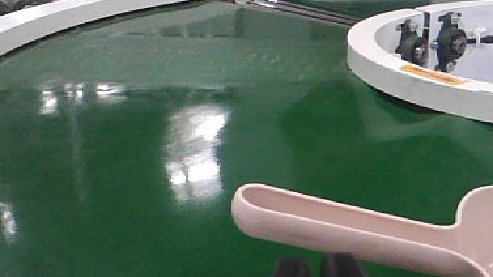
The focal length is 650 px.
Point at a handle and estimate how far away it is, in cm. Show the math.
Pixel: (268, 212)
Endpoints: (231, 204), (460, 255)
Span in pixels = √((460 - 231)² + (255 - 204)²) = 235 px
Physical span ≈ 11.7 cm
Depth = focal length · physical span / span in pixels = 650 · 11.7 / 235 = 32.4 cm
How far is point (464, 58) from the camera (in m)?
1.174
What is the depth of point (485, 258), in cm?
42.1
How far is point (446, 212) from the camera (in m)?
0.513
